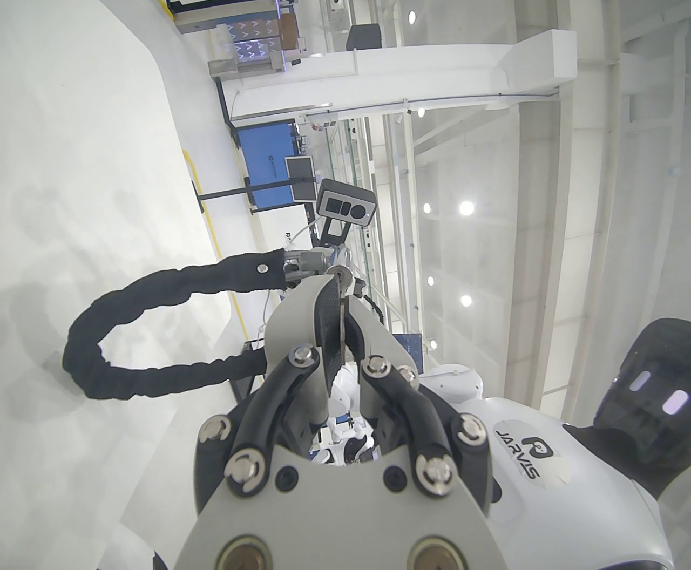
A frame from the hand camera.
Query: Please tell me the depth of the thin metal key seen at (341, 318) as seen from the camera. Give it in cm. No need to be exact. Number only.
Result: 12
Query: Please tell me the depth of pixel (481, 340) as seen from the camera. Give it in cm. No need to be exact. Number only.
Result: 449
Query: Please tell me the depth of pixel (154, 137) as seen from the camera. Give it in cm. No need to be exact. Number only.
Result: 44
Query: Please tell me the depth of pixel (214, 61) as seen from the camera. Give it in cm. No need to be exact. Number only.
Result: 304
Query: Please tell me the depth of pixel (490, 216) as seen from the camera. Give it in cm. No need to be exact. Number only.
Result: 387
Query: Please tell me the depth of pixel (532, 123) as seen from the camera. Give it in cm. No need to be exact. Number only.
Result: 325
